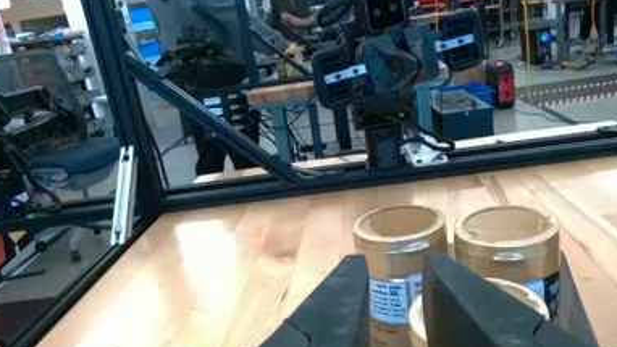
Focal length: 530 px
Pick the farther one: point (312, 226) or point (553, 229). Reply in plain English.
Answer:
The more distant is point (312, 226).
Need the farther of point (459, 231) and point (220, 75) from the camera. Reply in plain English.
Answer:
The farther one is point (220, 75).
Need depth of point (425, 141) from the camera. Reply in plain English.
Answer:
Looks like 79.9 cm.
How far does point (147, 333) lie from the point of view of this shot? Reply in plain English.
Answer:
Approximately 46.9 cm.
